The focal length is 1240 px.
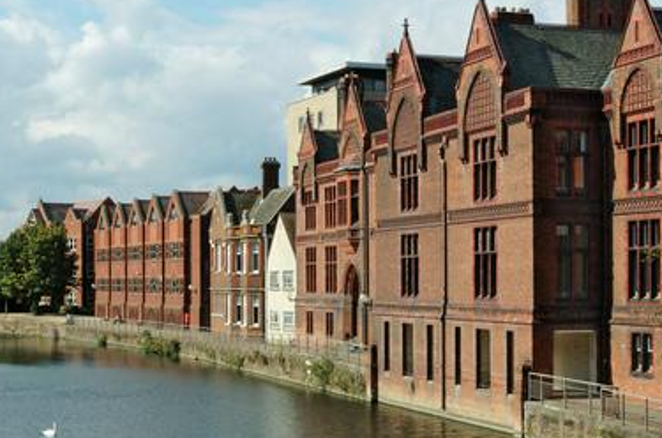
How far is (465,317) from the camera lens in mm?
53784

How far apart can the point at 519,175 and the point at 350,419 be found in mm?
13295

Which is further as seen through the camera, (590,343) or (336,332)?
(336,332)

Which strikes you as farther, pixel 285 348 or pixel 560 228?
pixel 285 348

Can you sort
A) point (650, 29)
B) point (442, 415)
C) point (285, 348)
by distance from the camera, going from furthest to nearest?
point (285, 348)
point (442, 415)
point (650, 29)

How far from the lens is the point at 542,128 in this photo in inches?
1919

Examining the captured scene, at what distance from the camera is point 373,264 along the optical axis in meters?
67.4

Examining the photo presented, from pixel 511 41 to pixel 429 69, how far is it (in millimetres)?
8633

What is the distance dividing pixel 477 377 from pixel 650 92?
1420cm

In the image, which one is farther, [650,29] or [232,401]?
[232,401]

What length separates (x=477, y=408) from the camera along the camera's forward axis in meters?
51.7

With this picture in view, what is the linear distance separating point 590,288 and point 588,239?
76.7 inches

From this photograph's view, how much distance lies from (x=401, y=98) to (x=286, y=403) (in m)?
16.0

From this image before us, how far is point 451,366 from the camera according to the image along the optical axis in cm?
5445

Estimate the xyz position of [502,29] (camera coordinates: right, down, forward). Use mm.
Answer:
(7165, -7932, 52408)

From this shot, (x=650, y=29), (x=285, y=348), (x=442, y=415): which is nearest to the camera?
(x=650, y=29)

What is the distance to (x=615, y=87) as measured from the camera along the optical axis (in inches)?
1878

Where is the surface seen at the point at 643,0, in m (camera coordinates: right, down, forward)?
(11.49, -8.01, 46.13)

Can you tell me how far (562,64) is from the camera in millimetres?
51593

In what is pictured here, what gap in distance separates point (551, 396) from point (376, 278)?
1801cm

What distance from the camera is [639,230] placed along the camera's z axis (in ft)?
153

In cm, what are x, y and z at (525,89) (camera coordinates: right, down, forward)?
(759, -506, 4887)

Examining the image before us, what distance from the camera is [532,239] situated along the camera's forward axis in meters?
48.6
